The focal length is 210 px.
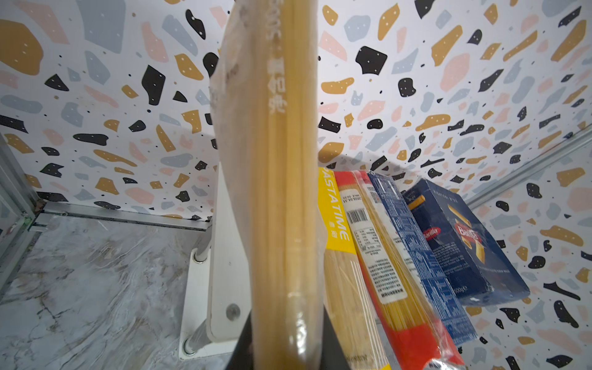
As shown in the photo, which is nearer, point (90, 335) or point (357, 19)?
point (357, 19)

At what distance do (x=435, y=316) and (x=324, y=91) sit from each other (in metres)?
0.342

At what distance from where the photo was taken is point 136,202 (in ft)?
1.675

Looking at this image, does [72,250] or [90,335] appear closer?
[90,335]

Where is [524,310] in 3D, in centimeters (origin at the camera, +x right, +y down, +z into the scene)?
(68.5, 31.8, 61.0)

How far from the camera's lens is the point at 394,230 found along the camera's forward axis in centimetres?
30.4

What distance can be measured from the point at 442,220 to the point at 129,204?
675 millimetres

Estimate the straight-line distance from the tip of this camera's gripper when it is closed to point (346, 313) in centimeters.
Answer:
14.0

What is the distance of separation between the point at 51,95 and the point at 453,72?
0.652 m

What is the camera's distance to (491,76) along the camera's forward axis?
1.281 ft

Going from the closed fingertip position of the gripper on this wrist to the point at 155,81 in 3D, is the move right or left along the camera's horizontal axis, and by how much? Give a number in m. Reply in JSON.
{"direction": "left", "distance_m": 0.207}

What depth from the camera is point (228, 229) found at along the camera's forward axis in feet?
0.752

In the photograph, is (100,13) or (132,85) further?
(132,85)

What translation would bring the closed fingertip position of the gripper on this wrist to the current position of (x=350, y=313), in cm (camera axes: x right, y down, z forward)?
(5.9, 6.1, 11.5)

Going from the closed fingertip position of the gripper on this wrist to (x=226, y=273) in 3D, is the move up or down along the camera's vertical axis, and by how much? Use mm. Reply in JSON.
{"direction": "down", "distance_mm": 21}

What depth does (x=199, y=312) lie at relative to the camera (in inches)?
16.31

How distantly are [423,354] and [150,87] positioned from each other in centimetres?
48.6

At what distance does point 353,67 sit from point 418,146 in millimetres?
278

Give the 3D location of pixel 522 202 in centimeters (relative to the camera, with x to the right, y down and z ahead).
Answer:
(70.1, 2.1, 63.3)

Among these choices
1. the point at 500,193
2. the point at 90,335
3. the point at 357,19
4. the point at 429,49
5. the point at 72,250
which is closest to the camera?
the point at 357,19

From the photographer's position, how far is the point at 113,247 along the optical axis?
0.463 m

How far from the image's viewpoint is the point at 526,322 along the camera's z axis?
602 mm

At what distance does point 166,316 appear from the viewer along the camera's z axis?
17.31 inches

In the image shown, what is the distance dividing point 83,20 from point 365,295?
0.450m

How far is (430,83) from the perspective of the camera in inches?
15.09

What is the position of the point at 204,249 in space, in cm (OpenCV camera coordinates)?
(-17.9, 10.6, 42.7)

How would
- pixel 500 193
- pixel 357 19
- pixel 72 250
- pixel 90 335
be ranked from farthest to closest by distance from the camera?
pixel 500 193 → pixel 72 250 → pixel 90 335 → pixel 357 19
